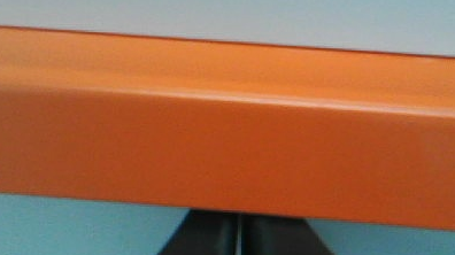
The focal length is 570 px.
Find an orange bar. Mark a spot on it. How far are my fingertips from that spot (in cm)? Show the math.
Where the fingertips would meet: pixel (244, 211), depth ≈ 12.0 cm
Orange bar: pixel (421, 141), depth ≈ 8.5 cm
Ahead = object depth − fingertip depth = 8.5 − 12.0 = -3.5 cm
Right of the fingertips ≈ 2.6 cm
Down from the fingertips ≈ -1.9 cm
Straight-line distance = √(ahead² + right² + down²) = √((-3.5)² + 2.6² + (-1.9)²) = 4.8 cm
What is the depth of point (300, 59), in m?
0.102
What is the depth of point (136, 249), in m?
0.157
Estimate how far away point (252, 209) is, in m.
0.093
